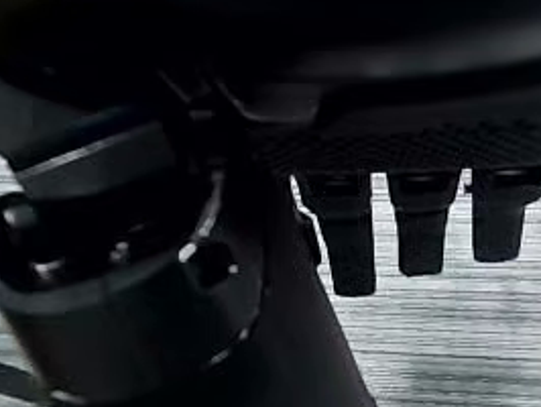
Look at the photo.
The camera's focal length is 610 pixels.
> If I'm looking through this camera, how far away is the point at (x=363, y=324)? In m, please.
0.599 m or so.
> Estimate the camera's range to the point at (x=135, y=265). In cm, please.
6.4 cm or so.
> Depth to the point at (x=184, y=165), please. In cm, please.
6.7 cm, roughly.
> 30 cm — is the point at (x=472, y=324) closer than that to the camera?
no
